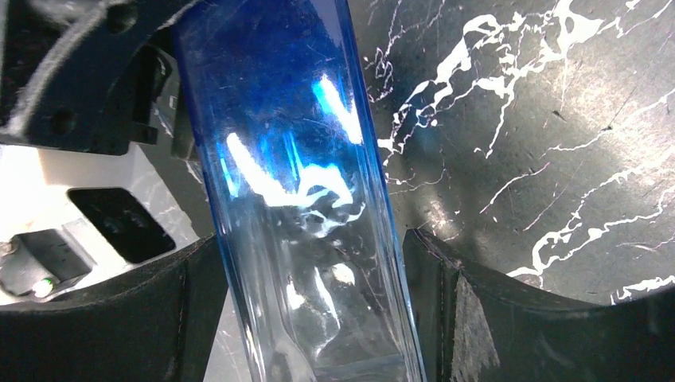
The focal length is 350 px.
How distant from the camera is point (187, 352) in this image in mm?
101

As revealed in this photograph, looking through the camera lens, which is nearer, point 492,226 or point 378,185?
point 378,185

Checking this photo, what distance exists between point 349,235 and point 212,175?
0.171 feet

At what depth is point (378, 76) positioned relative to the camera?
0.26m

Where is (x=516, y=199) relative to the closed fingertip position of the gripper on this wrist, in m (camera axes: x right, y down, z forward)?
(0.128, -0.014, 0.081)

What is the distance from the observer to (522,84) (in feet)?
0.71

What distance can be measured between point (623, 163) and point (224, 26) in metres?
0.23

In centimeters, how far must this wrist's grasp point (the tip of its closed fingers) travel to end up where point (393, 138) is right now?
13.8

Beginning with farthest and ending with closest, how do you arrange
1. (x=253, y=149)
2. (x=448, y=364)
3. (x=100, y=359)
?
1. (x=253, y=149)
2. (x=448, y=364)
3. (x=100, y=359)

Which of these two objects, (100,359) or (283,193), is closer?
(100,359)

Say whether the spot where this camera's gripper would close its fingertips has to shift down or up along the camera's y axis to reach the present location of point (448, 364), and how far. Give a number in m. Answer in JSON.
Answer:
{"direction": "down", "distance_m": 0.029}

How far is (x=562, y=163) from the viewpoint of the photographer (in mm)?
214

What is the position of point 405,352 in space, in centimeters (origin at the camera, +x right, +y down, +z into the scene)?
(2.5, 5.8, 12.7)

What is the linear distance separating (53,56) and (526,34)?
9.23 inches

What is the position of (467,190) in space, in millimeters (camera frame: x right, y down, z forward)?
(92, -3, 244)

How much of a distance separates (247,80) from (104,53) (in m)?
0.04

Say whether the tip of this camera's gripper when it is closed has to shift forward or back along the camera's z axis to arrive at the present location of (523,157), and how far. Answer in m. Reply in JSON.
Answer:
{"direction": "forward", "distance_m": 0.075}

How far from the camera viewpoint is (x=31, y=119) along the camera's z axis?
0.285ft

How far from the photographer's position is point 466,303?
82 millimetres

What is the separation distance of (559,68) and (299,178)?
0.605 feet

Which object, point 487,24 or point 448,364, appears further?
point 487,24

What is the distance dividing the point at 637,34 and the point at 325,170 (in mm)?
197

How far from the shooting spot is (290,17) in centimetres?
11.6

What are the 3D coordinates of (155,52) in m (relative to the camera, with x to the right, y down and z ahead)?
(-0.068, -0.053, 0.128)

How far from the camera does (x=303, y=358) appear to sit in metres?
0.13

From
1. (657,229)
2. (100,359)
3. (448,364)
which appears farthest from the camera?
(657,229)

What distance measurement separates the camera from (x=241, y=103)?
11.6cm
